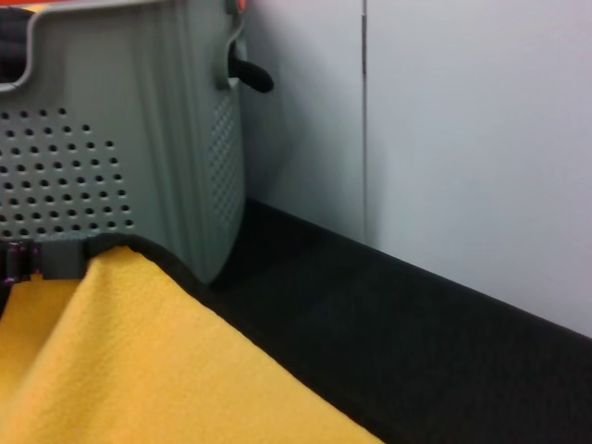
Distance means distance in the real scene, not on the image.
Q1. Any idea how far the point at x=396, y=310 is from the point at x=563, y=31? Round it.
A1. 20 centimeters

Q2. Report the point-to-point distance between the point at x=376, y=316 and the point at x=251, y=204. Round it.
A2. 20 centimeters

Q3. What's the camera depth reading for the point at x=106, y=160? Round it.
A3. 32 centimeters

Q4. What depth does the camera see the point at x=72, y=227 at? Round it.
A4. 34 centimeters

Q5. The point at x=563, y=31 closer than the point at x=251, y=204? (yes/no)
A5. yes

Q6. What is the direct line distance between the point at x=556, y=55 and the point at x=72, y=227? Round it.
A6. 31 centimeters

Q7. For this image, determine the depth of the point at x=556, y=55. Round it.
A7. 34 centimeters

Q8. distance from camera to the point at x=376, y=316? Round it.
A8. 36 centimeters

